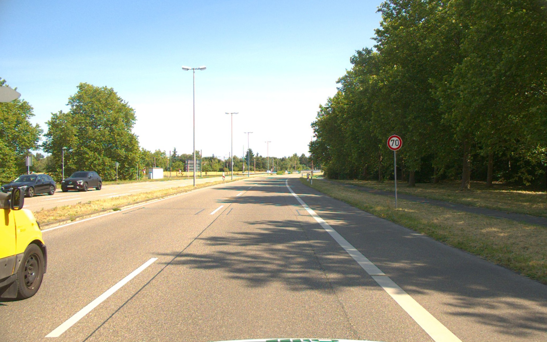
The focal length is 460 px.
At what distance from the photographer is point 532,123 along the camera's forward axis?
69.6 ft

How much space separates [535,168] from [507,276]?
39926 millimetres

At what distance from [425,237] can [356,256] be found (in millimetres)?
3489

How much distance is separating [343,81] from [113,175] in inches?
1590

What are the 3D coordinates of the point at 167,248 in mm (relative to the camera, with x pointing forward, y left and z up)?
(9207, 2222, -1531)

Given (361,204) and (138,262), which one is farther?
(361,204)

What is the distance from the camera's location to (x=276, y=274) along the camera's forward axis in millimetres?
6968

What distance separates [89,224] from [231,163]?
59720 millimetres

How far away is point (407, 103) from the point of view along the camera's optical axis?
108 feet

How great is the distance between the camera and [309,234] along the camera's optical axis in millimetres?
11199

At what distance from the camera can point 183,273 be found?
7.00 meters

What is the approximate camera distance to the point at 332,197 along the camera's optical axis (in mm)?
27719

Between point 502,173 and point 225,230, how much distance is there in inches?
1979

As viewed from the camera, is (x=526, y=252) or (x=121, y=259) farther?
(x=526, y=252)

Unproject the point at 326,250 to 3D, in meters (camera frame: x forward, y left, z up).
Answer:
(8.94, -0.94, -1.53)

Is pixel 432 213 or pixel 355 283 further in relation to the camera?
pixel 432 213

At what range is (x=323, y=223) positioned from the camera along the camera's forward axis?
1377 cm

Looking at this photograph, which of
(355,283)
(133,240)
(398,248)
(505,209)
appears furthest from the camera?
(505,209)

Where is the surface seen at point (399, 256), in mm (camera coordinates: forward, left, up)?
(8633, -2280, -1568)

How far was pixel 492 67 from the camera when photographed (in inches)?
847

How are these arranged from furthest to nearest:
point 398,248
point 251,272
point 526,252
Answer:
point 398,248 > point 526,252 > point 251,272

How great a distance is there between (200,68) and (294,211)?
26.6 meters

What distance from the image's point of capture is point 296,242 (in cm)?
998
